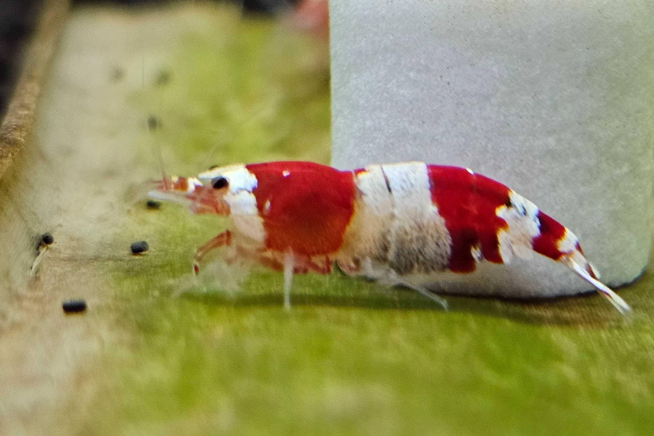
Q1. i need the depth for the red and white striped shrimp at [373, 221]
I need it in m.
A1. 0.046m.

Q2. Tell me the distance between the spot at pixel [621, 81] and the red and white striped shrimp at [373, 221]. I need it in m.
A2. 0.016m.

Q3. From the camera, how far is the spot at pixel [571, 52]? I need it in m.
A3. 0.047m.

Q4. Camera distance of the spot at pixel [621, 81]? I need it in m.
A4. 0.049m.

